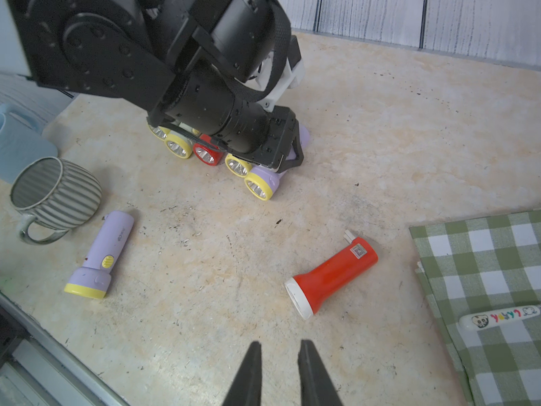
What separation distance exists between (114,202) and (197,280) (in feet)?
0.71

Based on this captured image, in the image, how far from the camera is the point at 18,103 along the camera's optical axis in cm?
53.8

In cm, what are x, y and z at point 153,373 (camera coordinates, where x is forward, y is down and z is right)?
(28.0, 19.8, -14.5)

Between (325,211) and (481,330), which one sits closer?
(481,330)

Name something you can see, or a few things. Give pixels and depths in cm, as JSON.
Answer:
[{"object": "spoon", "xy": [524, 309], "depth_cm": 21.5}, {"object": "striped cup", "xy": [53, 189], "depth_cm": 34.0}, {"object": "loose purple flashlight", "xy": [102, 256], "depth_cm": 33.0}, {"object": "red flashlight", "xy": [334, 277], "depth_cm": 25.6}, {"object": "lilac flashlight", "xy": [263, 176], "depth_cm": 32.7}, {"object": "green check cloth", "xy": [524, 281], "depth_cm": 23.1}]

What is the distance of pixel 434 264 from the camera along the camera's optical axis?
25.6cm

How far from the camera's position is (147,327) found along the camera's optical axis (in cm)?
30.6

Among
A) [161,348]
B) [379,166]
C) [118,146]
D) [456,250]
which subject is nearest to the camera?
[456,250]

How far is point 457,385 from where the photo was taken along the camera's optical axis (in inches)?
8.47

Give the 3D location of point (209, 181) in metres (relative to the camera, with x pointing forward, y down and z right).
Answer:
(0.393, -0.033, -0.102)

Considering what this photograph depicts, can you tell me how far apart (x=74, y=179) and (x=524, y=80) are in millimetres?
729

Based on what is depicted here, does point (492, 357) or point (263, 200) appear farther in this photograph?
point (263, 200)

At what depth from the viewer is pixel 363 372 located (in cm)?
23.7

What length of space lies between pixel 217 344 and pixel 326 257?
6.76 inches

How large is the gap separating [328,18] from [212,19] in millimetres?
460

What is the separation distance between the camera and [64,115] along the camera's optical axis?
1.787ft

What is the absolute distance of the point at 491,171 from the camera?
305 mm

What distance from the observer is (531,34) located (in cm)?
36.1
